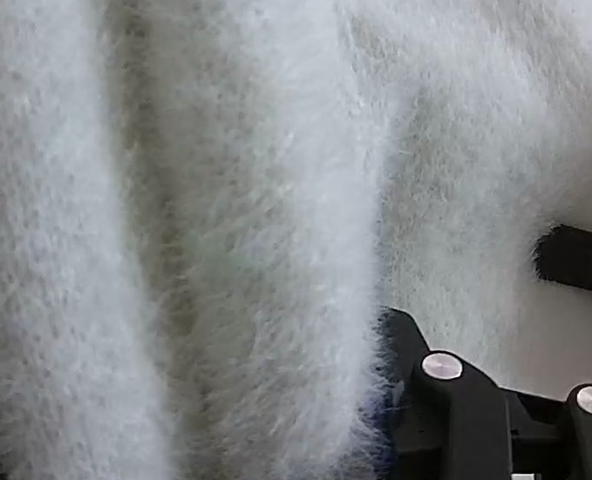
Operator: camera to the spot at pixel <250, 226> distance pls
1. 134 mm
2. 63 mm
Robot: 2.
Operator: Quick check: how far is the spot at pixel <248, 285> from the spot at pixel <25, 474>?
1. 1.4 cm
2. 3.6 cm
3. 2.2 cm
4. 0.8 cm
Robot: 2.
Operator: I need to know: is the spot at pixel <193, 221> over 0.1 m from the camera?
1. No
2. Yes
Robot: 1.
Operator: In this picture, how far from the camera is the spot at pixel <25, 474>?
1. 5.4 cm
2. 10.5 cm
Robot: 1.
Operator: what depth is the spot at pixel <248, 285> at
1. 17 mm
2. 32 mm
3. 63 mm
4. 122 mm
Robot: 3.
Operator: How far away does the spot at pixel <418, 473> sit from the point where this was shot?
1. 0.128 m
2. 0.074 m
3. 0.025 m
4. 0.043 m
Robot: 2.
